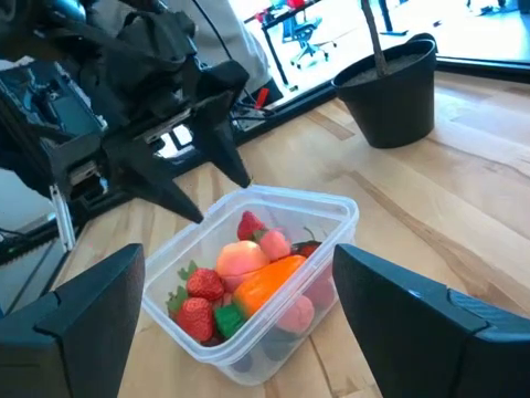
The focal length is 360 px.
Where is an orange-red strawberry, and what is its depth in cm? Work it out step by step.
Location: (195, 315)
Edge pixels: (183, 302), (213, 333)
Size in the image = √((213 - 183)² + (333 - 302)²) = 43 px
Actual size ≈ 3.5 cm
Distance from the camera = focal length · actual size / size in the image = 360 · 3.5 / 43 = 29.3 cm
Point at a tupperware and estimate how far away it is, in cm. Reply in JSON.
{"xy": [254, 353], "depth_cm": 24.8}
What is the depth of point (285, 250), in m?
0.31
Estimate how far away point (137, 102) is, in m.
0.27
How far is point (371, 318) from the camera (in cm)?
8.7
